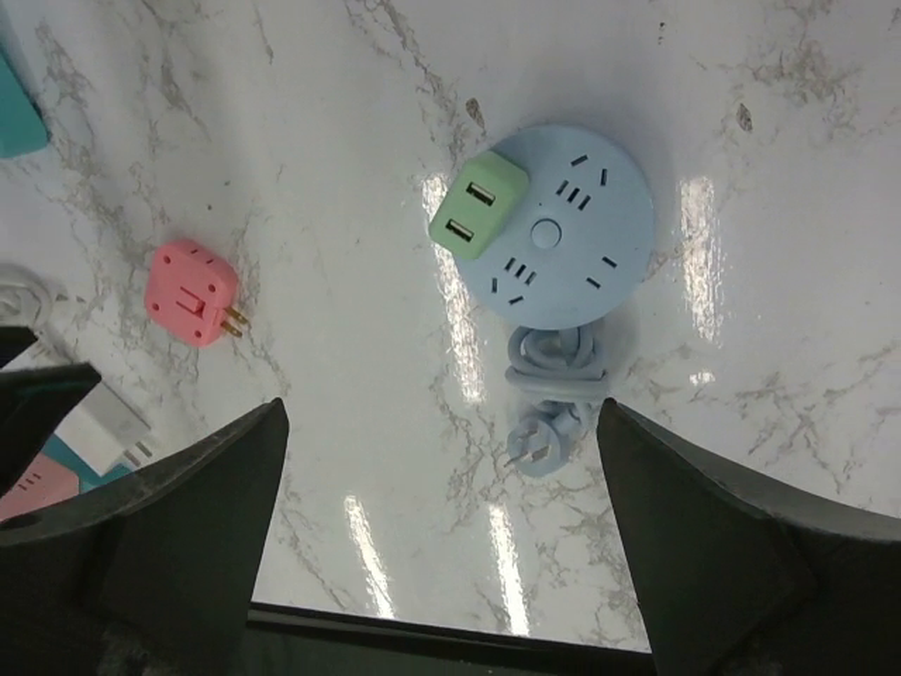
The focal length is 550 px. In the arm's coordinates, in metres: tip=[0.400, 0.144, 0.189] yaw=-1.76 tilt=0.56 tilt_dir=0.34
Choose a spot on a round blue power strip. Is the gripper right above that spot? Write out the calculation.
Round blue power strip: pixel (570, 252)
Spot straight below the gripper: (529, 274)
Error right in the picture ≈ 0.020 m
Error up in the picture ≈ 0.012 m
Picture right, in the arm's axes = (cos(yaw), sin(yaw)) = (cos(-1.76), sin(-1.76)) = (-0.188, -0.982)
Picture up, in the arm's axes = (-sin(yaw), cos(yaw)) = (0.982, -0.188)
Move = error right × picture right + error up × picture up = 0.020 × (-0.188, -0.982) + 0.012 × (0.982, -0.188) = (0.008, -0.022) m
Target = tip + move = (0.400, 0.144) + (0.008, -0.022) = (0.408, 0.122) m
Length of the move = √(0.008² + (-0.022)²) = 0.023 m
Lined up (within 0.02 m)? 0.023 ≥ 0.02, so no
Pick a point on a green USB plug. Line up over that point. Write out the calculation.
Green USB plug: pixel (489, 186)
Spot straight below the gripper: (529, 274)
Error right in the picture ≈ -0.011 m
Error up in the picture ≈ 0.048 m
Picture right, in the arm's axes = (cos(yaw), sin(yaw)) = (cos(-1.76), sin(-1.76)) = (-0.188, -0.982)
Picture up, in the arm's axes = (-sin(yaw), cos(yaw)) = (0.982, -0.188)
Move = error right × picture right + error up × picture up = -0.011 × (-0.188, -0.982) + 0.048 × (0.982, -0.188) = (0.049, 0.002) m
Target = tip + move = (0.400, 0.144) + (0.049, 0.002) = (0.449, 0.146) m
Length of the move = √(0.049² + 0.002²) = 0.049 m
Lined up to begin with (within 0.02 m)? 0.049 ≥ 0.02, so no
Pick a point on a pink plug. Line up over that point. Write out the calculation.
Pink plug: pixel (192, 288)
Spot straight below the gripper: (529, 274)
Error right in the picture ≈ -0.225 m
Error up in the picture ≈ -0.030 m
Picture right, in the arm's axes = (cos(yaw), sin(yaw)) = (cos(-1.76), sin(-1.76)) = (-0.188, -0.982)
Picture up, in the arm's axes = (-sin(yaw), cos(yaw)) = (0.982, -0.188)
Move = error right × picture right + error up × picture up = -0.225 × (-0.188, -0.982) + (-0.030) × (0.982, -0.188) = (0.013, 0.227) m
Target = tip + move = (0.400, 0.144) + (0.013, 0.227) = (0.413, 0.371) m
Length of the move = √(0.013² + 0.227²) = 0.227 m
Lined up to begin with (within 0.02 m)? 0.227 ≥ 0.02, so no
